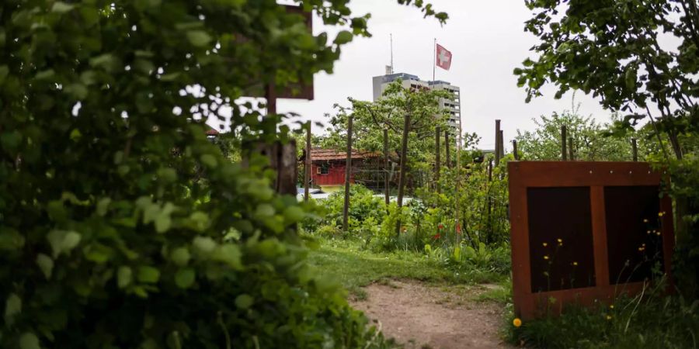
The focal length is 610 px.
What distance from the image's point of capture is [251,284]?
84.3 inches

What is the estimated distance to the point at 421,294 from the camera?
588 centimetres

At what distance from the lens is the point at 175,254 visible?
149cm

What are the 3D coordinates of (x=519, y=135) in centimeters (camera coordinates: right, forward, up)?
(916, 3281, 212)

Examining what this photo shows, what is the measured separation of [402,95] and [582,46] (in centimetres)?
2502

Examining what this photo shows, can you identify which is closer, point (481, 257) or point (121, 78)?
point (121, 78)

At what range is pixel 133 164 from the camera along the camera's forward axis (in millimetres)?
1733

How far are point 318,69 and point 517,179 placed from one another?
115 inches

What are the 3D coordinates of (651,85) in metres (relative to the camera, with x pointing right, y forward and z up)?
(2.35, 4.74, 0.69)

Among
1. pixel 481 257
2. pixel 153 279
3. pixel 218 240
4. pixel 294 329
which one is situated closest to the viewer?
pixel 153 279

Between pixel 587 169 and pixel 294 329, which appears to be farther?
pixel 587 169

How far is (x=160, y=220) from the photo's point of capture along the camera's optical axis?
4.74ft

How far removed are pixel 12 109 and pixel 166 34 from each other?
0.55 metres

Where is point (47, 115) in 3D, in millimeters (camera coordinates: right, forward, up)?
(-889, 1791, 175)

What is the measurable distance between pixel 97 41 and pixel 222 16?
349 millimetres

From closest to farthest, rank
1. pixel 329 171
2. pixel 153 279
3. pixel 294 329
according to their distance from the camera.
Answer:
pixel 153 279, pixel 294 329, pixel 329 171

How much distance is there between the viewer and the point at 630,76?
4.54 m

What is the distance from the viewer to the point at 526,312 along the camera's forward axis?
4422 millimetres

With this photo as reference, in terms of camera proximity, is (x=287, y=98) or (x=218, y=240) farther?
(x=287, y=98)

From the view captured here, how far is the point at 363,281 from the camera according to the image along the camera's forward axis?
6070 mm

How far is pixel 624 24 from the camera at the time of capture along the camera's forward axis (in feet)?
15.9

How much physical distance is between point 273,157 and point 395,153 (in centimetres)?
2733

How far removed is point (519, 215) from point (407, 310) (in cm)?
138
